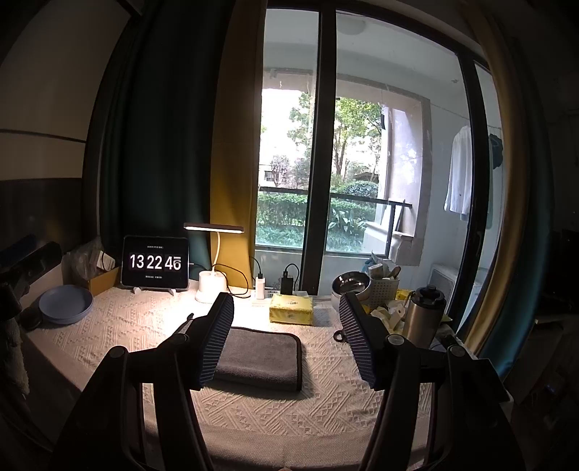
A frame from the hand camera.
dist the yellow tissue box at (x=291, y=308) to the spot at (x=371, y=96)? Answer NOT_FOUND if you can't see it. Roughly 234.3 cm.
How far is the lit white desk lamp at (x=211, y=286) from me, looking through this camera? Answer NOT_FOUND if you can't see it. Depth: 68.5 cm.
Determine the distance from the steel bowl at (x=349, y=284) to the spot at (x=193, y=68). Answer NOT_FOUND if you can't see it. Close to 88.2 cm.
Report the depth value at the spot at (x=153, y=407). It's about 24.0 cm away.
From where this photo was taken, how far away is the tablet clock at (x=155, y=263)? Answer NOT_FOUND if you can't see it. Roughly 66.5 cm.
